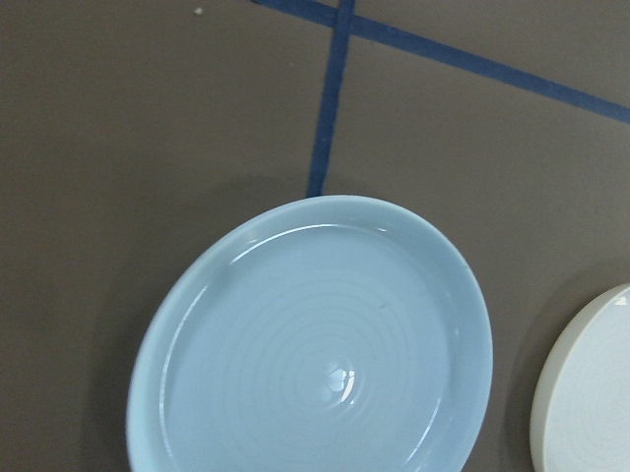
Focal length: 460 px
In this picture, how far from the camera is the spot at (x=12, y=256)? Reply in plain English.
Estimated at 18.8 cm.
Tell me the distance from the viewpoint to the spot at (x=216, y=164). Reply in plain English.
Estimated at 21.4 cm.
Which of the spot at (x=282, y=291) and the spot at (x=545, y=224) is at the greater distance from the camera? Reply in plain English.
The spot at (x=545, y=224), I'd say.
Compute the depth of the spot at (x=14, y=75) in camera coordinates. Reply in plain English.
Maybe 18.2 cm.
